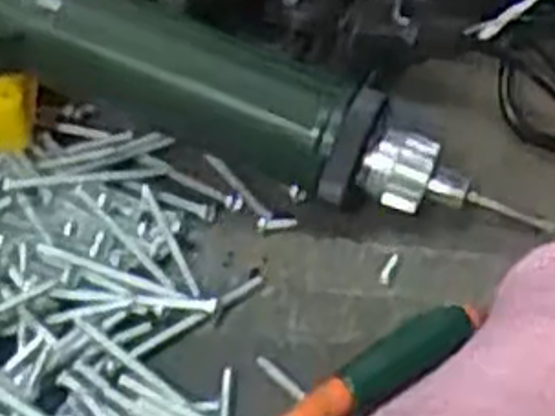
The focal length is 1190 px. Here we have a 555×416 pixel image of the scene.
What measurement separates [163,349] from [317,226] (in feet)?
0.235

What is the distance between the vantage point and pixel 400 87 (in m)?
0.479

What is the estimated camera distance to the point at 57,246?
1.340 feet

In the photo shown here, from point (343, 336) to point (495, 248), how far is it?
0.063 metres

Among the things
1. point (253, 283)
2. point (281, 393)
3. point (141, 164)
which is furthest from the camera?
point (141, 164)

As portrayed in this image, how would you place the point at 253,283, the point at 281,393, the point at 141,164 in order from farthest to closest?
1. the point at 141,164
2. the point at 253,283
3. the point at 281,393

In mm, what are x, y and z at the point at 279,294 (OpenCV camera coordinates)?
(1, 28, 397)

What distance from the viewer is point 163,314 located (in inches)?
15.33

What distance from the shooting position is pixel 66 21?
42.0 centimetres

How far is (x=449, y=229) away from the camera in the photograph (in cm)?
40.8

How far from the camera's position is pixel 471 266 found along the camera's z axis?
1.300 ft

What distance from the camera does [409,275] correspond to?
15.57 inches

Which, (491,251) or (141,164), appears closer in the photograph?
(491,251)

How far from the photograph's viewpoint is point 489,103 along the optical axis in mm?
462

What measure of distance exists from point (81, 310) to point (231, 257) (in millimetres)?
55

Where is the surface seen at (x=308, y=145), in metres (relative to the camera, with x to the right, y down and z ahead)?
(0.011, -0.021, 0.404)

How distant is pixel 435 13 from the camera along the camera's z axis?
0.507m

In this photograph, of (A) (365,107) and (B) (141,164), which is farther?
(B) (141,164)

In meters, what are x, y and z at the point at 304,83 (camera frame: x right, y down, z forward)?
(0.009, -0.043, 0.411)

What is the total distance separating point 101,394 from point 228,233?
86 mm

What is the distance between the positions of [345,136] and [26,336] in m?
0.121

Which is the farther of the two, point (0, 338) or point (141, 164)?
point (141, 164)
